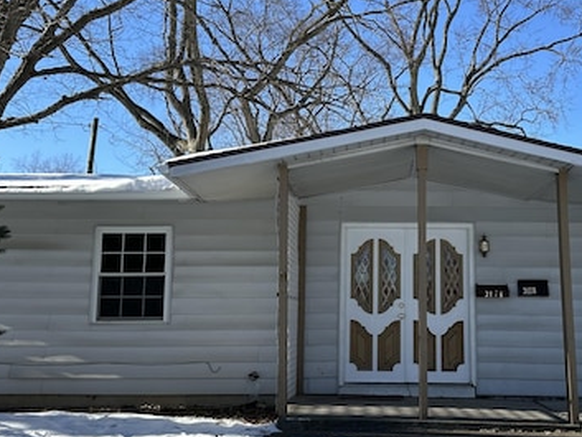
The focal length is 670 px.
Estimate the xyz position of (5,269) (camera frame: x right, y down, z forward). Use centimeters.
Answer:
(-353, 64, 889)

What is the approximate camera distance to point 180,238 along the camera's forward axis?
8717 millimetres

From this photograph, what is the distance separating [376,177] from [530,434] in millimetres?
3510

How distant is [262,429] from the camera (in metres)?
6.74

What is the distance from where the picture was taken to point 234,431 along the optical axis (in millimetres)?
6778

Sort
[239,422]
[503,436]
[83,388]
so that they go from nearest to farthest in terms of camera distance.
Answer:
[503,436], [239,422], [83,388]

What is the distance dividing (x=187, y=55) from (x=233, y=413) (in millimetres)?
8808

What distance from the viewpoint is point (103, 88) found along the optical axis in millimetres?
12232

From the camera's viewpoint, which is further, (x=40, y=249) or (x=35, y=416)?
(x=40, y=249)

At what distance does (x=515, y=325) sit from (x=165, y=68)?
6.92 m

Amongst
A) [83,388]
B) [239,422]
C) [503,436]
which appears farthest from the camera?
[83,388]

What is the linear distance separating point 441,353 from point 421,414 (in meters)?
2.02

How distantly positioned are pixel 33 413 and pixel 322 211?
410 cm

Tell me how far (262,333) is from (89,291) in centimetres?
224

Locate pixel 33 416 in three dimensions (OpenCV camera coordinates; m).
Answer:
(-2.72, 2.12, 7.55)

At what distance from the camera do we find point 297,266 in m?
8.38

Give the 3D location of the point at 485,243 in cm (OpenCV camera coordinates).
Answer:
(248, 32, 832)

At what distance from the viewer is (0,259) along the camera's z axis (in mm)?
8893

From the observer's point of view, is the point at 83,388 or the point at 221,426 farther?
the point at 83,388

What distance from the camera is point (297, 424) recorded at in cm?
661

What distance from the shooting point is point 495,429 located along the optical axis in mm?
6239

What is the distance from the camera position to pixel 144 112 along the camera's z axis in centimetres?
1510

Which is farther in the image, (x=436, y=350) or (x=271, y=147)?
(x=436, y=350)
